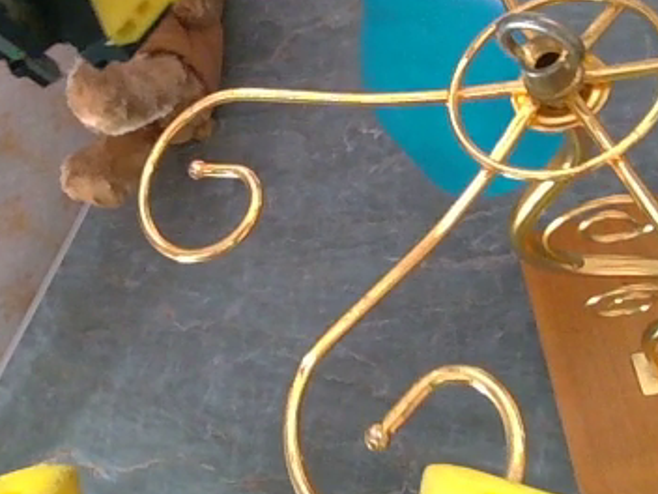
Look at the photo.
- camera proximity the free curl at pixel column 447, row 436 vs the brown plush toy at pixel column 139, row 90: The free curl.
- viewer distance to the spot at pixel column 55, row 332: 72 centimeters.
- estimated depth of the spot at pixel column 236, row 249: 65 centimeters.
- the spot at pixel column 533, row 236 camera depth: 28 centimeters.
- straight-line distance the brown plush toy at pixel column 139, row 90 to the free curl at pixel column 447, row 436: 36 centimeters.
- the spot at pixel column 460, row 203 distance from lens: 20 centimeters.
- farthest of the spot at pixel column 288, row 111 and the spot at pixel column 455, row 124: The spot at pixel column 288, row 111.
